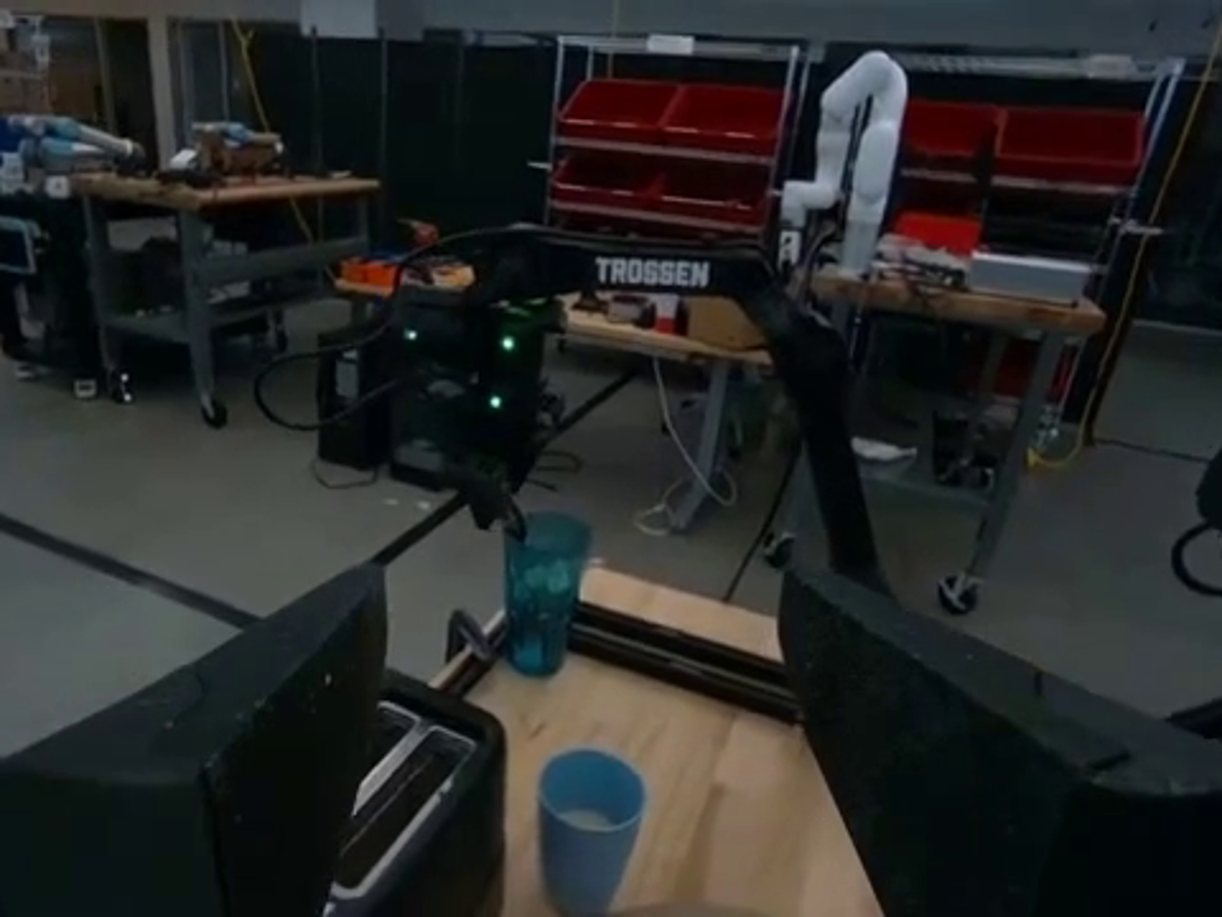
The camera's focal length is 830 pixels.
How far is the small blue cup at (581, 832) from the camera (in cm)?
57.4
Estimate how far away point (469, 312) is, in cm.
69.3
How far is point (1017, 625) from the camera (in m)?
2.687
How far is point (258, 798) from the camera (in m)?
0.066
